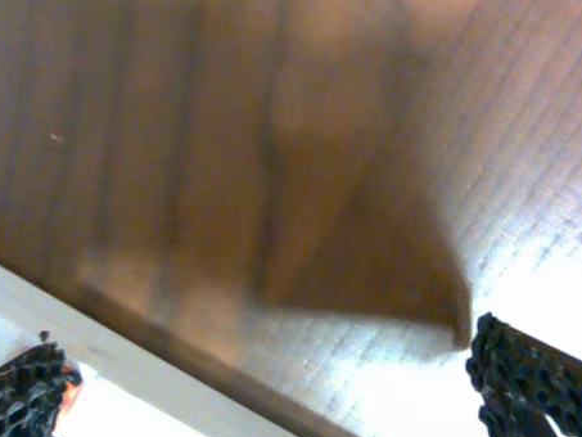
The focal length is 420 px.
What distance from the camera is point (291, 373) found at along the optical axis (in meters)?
0.11

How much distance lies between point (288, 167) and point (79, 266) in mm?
63

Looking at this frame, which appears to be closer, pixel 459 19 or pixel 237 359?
pixel 459 19

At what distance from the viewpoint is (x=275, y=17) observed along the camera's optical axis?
91 mm

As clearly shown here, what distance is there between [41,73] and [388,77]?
0.272 feet

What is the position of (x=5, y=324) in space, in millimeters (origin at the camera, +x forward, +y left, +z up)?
(93, 69, -26)

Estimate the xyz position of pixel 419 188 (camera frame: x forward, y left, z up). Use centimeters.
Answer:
(9.8, -2.9, 0.7)

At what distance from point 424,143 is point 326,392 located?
0.07m

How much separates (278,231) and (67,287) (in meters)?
0.06

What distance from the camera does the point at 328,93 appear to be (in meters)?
0.09

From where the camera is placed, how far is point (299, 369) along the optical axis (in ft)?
0.36

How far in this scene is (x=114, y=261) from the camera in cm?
10.7

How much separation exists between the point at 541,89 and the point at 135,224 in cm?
9.7

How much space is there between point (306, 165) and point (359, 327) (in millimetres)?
43

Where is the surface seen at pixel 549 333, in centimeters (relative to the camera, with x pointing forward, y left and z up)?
(10.4, -6.0, -2.7)

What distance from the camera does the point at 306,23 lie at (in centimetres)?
9.1

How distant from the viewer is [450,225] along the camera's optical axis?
10.0 cm

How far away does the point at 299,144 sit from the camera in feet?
0.32

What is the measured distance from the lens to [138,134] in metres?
0.10
